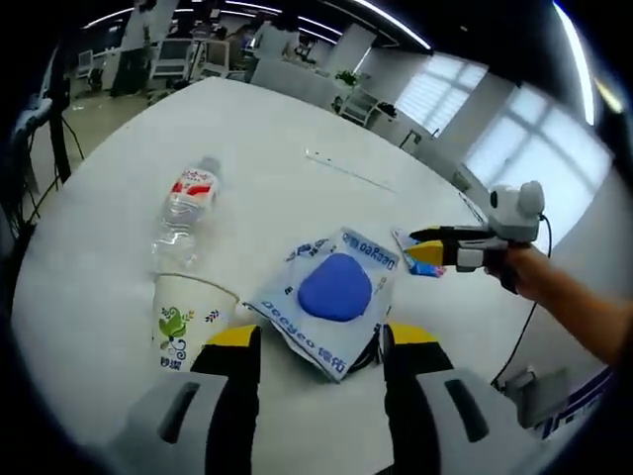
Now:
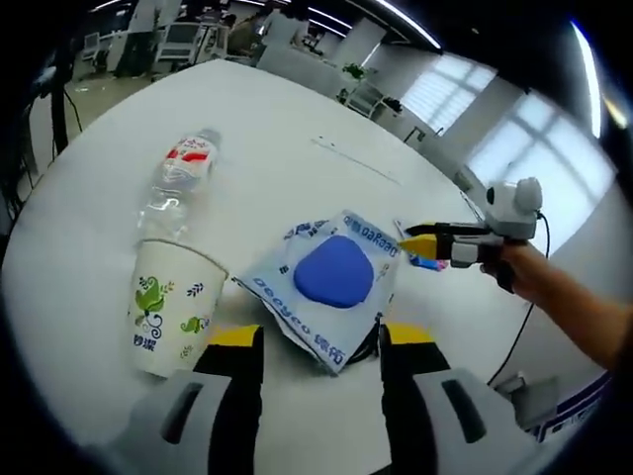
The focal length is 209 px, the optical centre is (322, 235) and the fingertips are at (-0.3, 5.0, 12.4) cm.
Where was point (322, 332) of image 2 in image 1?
[325, 345]
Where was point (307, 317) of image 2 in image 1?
[311, 332]
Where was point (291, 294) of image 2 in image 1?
[295, 312]
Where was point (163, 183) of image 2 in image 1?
[172, 217]
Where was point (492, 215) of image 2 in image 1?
[495, 218]
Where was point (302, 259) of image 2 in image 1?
[304, 279]
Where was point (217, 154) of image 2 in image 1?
[219, 184]
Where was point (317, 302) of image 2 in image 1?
[320, 318]
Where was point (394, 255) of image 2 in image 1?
[391, 268]
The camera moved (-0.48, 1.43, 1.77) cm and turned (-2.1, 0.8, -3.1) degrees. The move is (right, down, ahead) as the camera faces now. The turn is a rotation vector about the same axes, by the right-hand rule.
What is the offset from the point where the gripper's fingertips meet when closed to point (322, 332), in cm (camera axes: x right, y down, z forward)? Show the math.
In image 1: (325, 345)
Lens distortion: small
With the camera's turn undone = (325, 345) rotated by (2.1, -0.8, 3.1) degrees = (316, 335)
Disparity in x = 316 - 322 = -6 px, too small to triangulate
Estimated depth: about 15.1 cm
Right of the camera: about 0.1 cm
Down from the camera: about 7.6 cm
Offset = (right, down, depth) - fingertips = (0.1, 7.6, 15.1) - (-0.3, 5.0, 12.4) = (0.4, 2.6, 2.7) cm
Would the fingertips close on that exact spot? no
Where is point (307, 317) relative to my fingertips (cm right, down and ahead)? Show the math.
In image 1: (311, 332)
Lens distortion: small
With the camera's turn undone = (311, 332) rotated by (2.1, -0.8, 3.1) degrees = (303, 322)
Disparity in y = 322 - 317 = 5 px, too small to triangulate
Estimated depth: about 15.7 cm
Right of the camera: about -1.2 cm
Down from the camera: about 6.5 cm
Offset = (right, down, depth) - fingertips = (-1.2, 6.5, 15.7) - (-0.3, 5.0, 12.4) = (-0.9, 1.5, 3.3) cm
Would the fingertips close on that exact spot? no
